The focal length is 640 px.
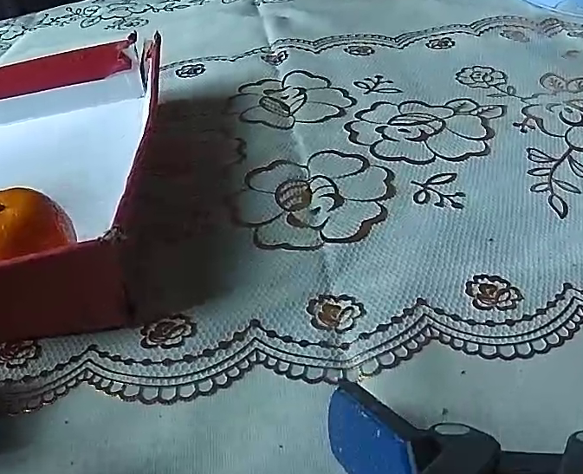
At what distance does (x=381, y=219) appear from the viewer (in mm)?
233

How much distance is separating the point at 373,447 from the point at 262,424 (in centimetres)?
5.8

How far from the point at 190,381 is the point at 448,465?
10.6 cm

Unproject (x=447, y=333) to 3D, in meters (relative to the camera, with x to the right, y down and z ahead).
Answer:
(0.047, 0.028, 0.187)

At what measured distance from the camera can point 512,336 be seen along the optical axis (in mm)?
183

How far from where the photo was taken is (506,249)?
21.6cm

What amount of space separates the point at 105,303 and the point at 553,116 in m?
0.220

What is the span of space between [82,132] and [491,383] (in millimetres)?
237

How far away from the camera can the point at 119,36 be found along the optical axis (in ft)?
1.515

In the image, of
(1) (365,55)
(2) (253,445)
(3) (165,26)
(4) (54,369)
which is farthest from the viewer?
(3) (165,26)

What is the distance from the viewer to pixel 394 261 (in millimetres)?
213

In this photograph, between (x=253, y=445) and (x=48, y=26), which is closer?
(x=253, y=445)

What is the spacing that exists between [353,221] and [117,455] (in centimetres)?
11.8

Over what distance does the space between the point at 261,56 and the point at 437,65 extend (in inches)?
4.19

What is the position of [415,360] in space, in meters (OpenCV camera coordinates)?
(0.035, 0.034, 0.178)

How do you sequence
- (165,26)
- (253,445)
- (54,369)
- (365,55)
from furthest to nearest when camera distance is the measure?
(165,26), (365,55), (54,369), (253,445)

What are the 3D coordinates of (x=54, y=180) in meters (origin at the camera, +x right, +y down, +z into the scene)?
(-0.107, -0.026, 0.280)

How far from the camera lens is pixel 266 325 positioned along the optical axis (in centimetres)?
19.5

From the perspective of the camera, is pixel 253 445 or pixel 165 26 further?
pixel 165 26

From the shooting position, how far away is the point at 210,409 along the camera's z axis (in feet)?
0.559

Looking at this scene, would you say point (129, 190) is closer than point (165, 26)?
Yes

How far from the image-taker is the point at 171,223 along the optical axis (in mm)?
243

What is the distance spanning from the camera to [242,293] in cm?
20.7
